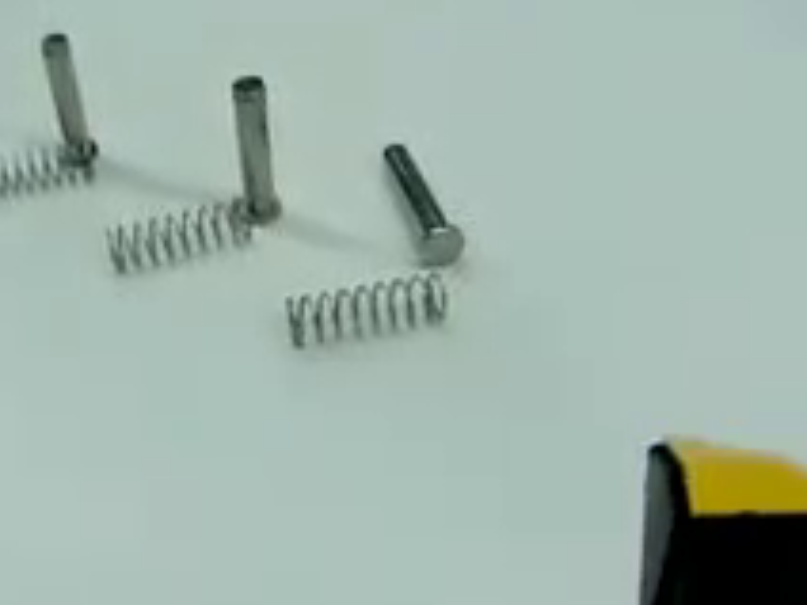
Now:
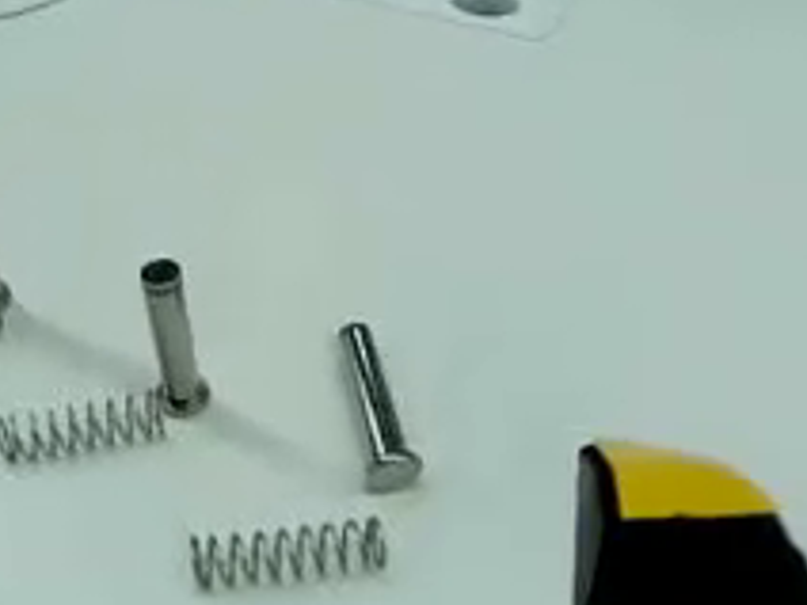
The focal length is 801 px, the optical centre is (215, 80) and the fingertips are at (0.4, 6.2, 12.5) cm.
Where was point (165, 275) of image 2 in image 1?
[252, 87]
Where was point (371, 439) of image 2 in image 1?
[418, 230]
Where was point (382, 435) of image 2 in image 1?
[430, 218]
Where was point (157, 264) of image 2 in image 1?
[246, 79]
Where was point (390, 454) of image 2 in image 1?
[438, 230]
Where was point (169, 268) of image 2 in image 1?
[255, 82]
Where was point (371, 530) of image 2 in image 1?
[432, 285]
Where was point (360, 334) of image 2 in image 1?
[399, 154]
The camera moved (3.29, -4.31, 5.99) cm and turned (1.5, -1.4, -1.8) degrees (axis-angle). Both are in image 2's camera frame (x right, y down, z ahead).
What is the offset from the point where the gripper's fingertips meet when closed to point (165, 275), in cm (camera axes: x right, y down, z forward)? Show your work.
Match in image 1: (252, 87)
Lens distortion: small
Without the rotation = (252, 87) rotated by (-1.5, 1.4, 1.8) degrees = (271, 109)
Disparity in y = 109 - 275 = -166 px
Pixels from centre = 109 - 80 = 29 px
Depth = (focal length * move down - pixels from centre * move ahead) / disparity = (801 * (-4.31) - 29 * 5.99) / (-166) = (-3452.31 - 173.71) / (-166) = -3626.02 / (-166) = 21.8 cm
Right of the camera = (x - centre x) * depth / focal length = (165 - 215) * 21.8 / 801 = -1.4 cm
Down from the camera = (y - centre y) * depth / focal length = (275 - 80) * 21.8 / 801 = 5.3 cm
Offset = (right, down, depth) - fingertips = (-1.4, 5.3, 21.8) - (0.4, 6.2, 12.5) = (-1.8, -0.9, 9.3) cm
Between the fingers? no
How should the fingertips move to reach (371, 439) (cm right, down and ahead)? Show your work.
Match in image 1: (418, 230)
Lens distortion: too large to triangulate
Estimated depth ≈ 21.2 cm
Right of the camera ≈ 4.5 cm
Down from the camera ≈ 10.4 cm
Offset = (right, down, depth) - fingertips = (4.5, 10.4, 21.2) - (0.4, 6.2, 12.5) = (4.1, 4.2, 8.7) cm
Between the fingers? no
